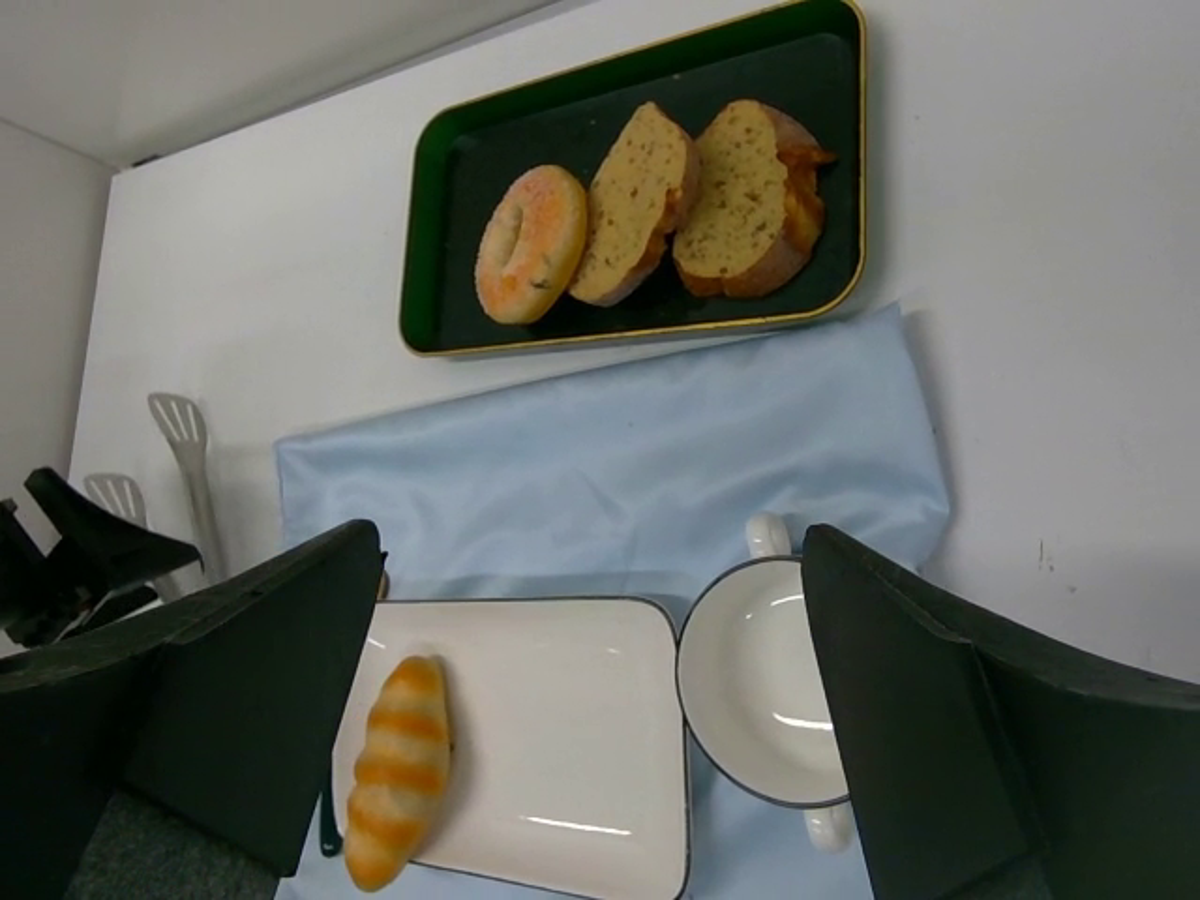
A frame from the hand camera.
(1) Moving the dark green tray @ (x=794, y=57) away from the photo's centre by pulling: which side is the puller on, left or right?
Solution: Right
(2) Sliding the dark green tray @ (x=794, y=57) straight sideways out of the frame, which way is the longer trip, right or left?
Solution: Left
